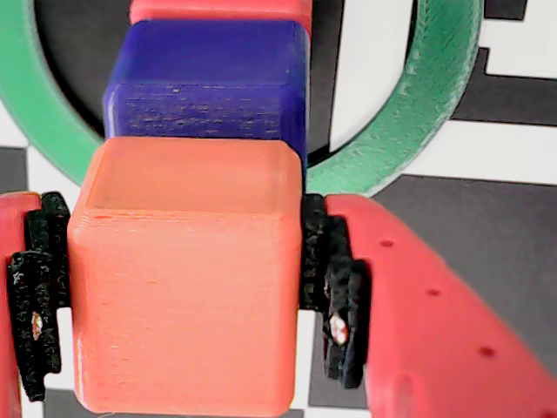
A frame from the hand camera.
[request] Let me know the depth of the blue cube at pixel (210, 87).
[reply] 5.3 in
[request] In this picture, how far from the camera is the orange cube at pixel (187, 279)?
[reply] 4.4 in
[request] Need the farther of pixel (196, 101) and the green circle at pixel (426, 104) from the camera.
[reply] The green circle at pixel (426, 104)
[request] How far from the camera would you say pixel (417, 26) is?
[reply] 7.4 in
